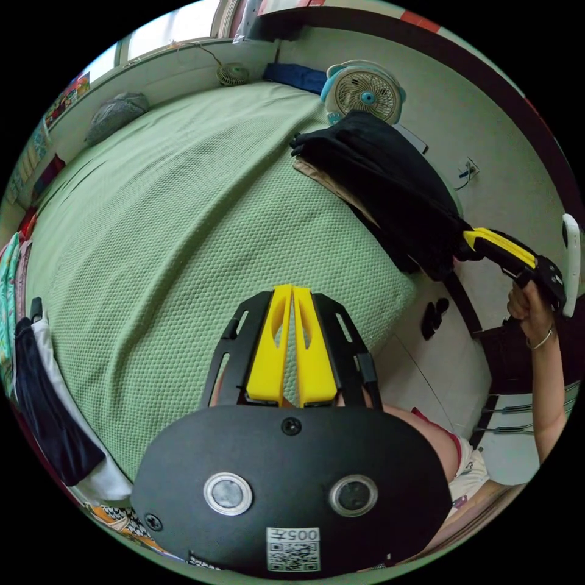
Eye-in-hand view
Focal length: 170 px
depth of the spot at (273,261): 23.2 centimetres.
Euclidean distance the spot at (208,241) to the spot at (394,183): 28.8 centimetres.
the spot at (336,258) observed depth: 25.0 centimetres.
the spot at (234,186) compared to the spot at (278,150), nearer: The spot at (234,186).
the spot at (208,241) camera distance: 21.9 centimetres.
